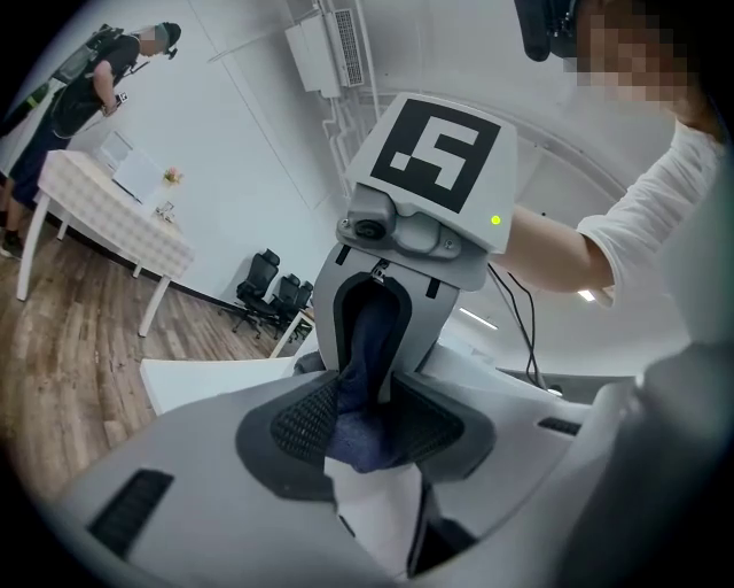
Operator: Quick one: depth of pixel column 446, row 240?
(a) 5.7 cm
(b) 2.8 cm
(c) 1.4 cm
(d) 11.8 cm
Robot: (d)
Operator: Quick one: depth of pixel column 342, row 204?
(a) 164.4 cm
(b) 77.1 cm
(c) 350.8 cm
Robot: (c)
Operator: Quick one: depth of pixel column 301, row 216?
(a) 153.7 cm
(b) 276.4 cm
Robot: (b)
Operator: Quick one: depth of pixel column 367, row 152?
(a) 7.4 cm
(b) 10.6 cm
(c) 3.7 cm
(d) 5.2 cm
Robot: (b)
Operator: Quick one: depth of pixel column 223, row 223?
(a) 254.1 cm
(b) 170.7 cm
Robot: (b)
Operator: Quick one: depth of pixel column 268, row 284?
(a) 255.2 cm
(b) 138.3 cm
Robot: (a)
